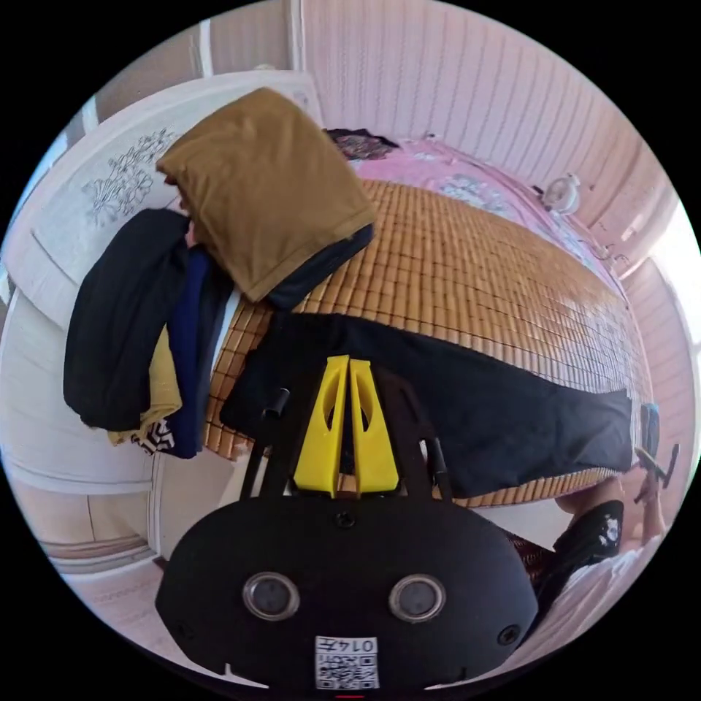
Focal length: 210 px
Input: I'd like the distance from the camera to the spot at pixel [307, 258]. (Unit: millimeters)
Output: 297
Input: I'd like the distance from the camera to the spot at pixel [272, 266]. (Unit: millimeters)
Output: 276
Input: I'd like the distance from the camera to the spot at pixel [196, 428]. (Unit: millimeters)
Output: 245
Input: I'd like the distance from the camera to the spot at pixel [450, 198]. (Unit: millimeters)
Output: 563
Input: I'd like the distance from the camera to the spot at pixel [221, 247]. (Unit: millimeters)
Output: 239
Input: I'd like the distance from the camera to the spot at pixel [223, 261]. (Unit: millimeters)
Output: 250
